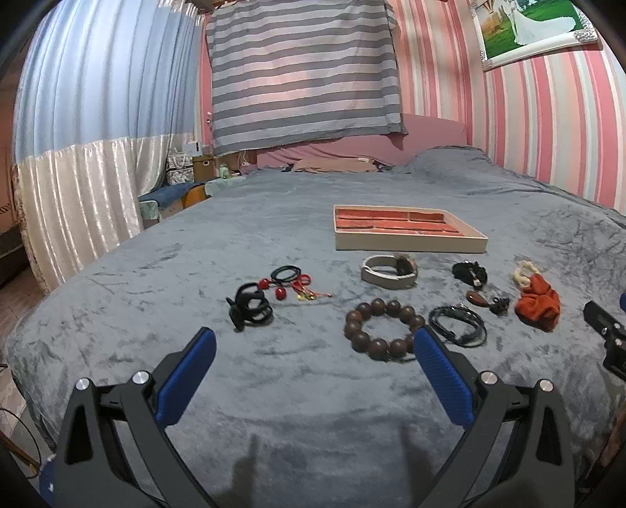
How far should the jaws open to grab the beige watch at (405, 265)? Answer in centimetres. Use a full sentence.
From the image, the width of the beige watch at (405, 265) is estimated at 8.3 cm.
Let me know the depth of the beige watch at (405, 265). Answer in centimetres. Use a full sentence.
The z-distance from the camera to the beige watch at (405, 265) is 33.5 cm.
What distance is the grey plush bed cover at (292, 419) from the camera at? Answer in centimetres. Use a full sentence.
The depth of the grey plush bed cover at (292, 419) is 15.5 cm.
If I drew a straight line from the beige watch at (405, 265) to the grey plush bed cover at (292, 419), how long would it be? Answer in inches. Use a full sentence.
A string stretched from the beige watch at (405, 265) to the grey plush bed cover at (292, 419) would measure 10.2 in.
